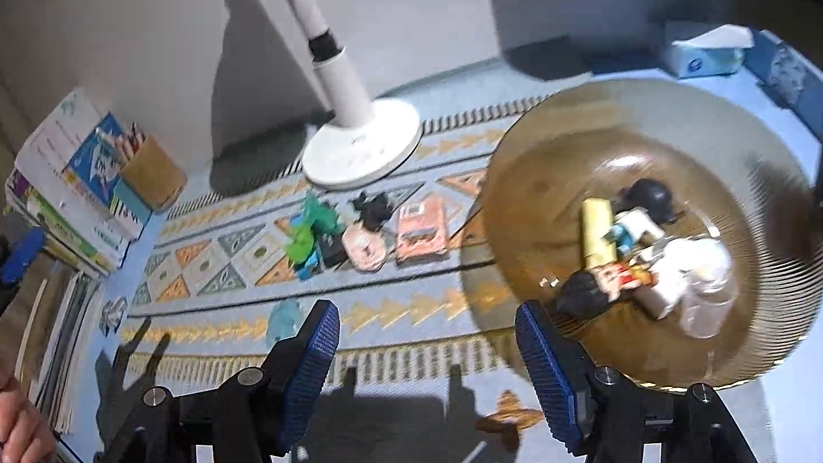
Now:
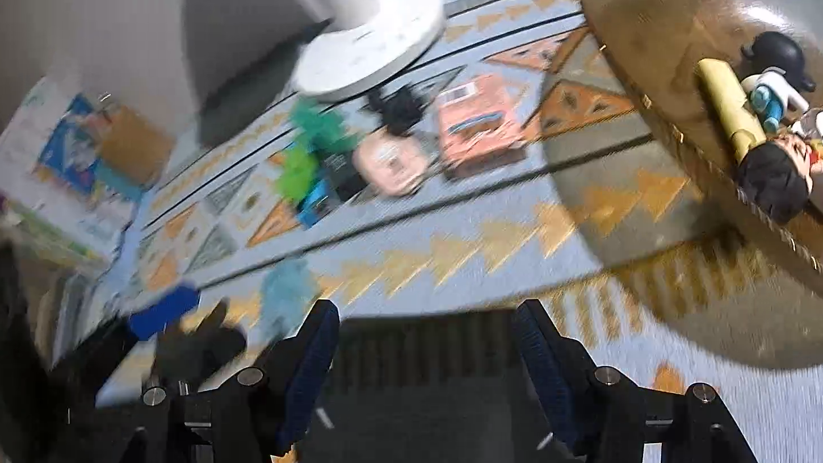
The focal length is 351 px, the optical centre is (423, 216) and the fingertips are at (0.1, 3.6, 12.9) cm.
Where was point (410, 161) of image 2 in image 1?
[376, 249]
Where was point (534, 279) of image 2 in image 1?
[438, 332]
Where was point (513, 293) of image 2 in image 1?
[424, 339]
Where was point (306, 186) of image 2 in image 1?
[306, 254]
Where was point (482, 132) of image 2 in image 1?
[421, 240]
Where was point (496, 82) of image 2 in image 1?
[438, 205]
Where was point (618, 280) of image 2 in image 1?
[488, 339]
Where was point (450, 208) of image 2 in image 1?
[396, 283]
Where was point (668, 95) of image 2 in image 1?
[551, 224]
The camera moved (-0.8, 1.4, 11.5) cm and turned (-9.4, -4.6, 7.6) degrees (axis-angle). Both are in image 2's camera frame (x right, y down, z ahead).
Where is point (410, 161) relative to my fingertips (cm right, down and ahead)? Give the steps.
Match in image 1: (376, 249)
Lens distortion: too large to triangulate
Estimated depth ≈ 19.9 cm
Right of the camera = (x - centre x) * depth / focal length = (410 - 423) * 19.9 / 351 = -0.7 cm
Down from the camera = (y - centre y) * depth / focal length = (161 - 216) * 19.9 / 351 = -3.1 cm
From the fingertips = (right, down, depth) - fingertips = (-0.7, -3.1, 19.9) - (0.1, 3.6, 12.9) = (-0.8, -6.7, 7.0) cm
Would the fingertips close on that exact spot? no
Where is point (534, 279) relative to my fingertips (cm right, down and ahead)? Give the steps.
Match in image 1: (438, 332)
Lens distortion: small
Without the rotation = (438, 332) rotated by (9.4, 4.6, -7.6) degrees = (476, 267)
Shift in x = 476 - 534 = -58 px
Pixels from centre = 476 - 423 = 53 px
Depth = (focal length * move right - pixels from centre * move ahead) / shift = (351 * (-0.8) - 53 * 11.5) / (-58) = (-280.8 - 609.5) / (-58) = -890.3 / (-58) = 15.3 cm
Right of the camera ≈ 5.1 cm
Down from the camera ≈ 2.9 cm
From the fingertips = (right, down, depth) - fingertips = (5.1, 2.9, 15.3) - (0.1, 3.6, 12.9) = (5.0, -0.7, 2.4) cm
Would the fingertips close on that exact spot? no
